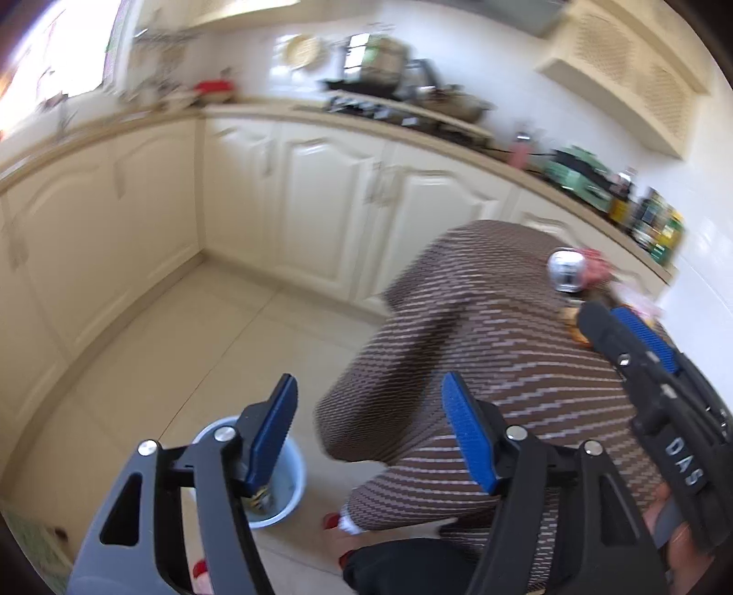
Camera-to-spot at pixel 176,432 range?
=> 65 centimetres
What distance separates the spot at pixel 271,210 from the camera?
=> 101 centimetres
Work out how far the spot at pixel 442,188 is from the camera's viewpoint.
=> 79 centimetres
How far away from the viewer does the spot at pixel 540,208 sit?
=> 72 centimetres
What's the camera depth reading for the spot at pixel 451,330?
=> 28 centimetres
